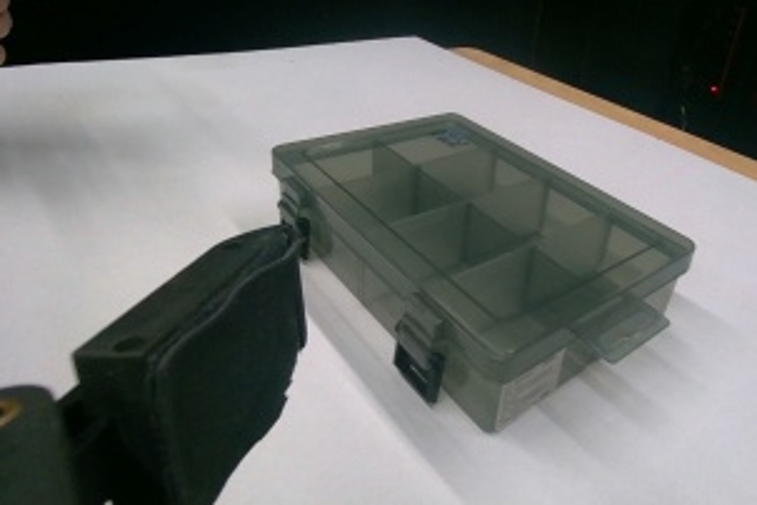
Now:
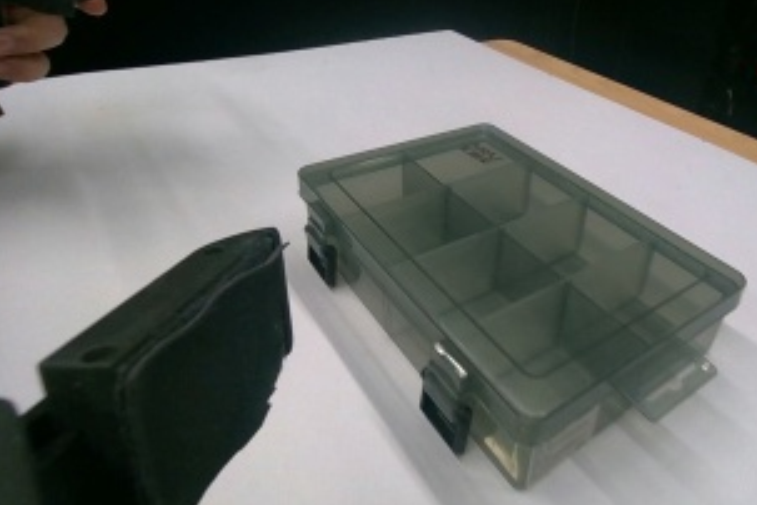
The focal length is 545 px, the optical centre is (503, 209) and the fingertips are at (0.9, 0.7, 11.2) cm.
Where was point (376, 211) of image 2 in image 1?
[349, 185]
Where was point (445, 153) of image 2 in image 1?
[415, 138]
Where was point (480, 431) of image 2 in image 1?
[451, 383]
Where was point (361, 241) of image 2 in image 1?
[336, 210]
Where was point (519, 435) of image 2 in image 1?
[489, 372]
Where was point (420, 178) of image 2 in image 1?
[391, 159]
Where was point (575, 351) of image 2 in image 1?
[541, 302]
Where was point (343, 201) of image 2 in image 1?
[318, 176]
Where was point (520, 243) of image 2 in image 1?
[488, 215]
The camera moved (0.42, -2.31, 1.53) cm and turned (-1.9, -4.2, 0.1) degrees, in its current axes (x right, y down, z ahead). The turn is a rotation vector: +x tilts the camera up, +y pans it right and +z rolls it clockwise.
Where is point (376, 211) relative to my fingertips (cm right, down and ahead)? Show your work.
Same point in image 1: (349, 185)
Lens distortion: small
Corrected for the turn = (349, 185) rotated by (1.9, 4.2, -0.1) degrees = (391, 168)
Disparity in y = 168 - 211 = -43 px
Pixels from centre = 168 - 209 = -41 px
Depth = (focal length * move down - pixels from centre * move ahead) / disparity = (545 * (-2.31) - (-41) * 1.53) / (-43) = (-1258.95 - (-62.73)) / (-43) = -1196.22 / (-43) = 27.8 cm
Right of the camera = (x - centre x) * depth / focal length = (376 - 503) * 27.8 / 545 = -6.5 cm
Down from the camera = (y - centre y) * depth / focal length = (211 - 209) * 27.8 / 545 = 0.1 cm
From the fingertips = (right, down, depth) - fingertips = (-6.5, 0.1, 27.8) - (0.9, 0.7, 11.2) = (-7.4, -0.6, 16.6) cm
Between the fingers? no
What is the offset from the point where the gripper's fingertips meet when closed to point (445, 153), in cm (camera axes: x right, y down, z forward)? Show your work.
Same point in image 1: (415, 138)
Lens distortion: small
Corrected for the turn = (415, 138) rotated by (1.9, 4.2, -0.1) degrees = (455, 120)
Disparity in y = 120 - 153 = -33 px
Pixels from centre = 120 - 209 = -89 px
Depth = (focal length * move down - pixels from centre * move ahead) / disparity = (545 * (-2.31) - (-89) * 1.53) / (-33) = (-1258.95 - (-136.17)) / (-33) = -1122.78 / (-33) = 34.0 cm
Right of the camera = (x - centre x) * depth / focal length = (445 - 503) * 34.0 / 545 = -3.6 cm
Down from the camera = (y - centre y) * depth / focal length = (153 - 209) * 34.0 / 545 = -3.5 cm
From the fingertips = (right, down, depth) - fingertips = (-3.6, -3.5, 34.0) - (0.9, 0.7, 11.2) = (-4.5, -4.2, 22.8) cm
Between the fingers? no
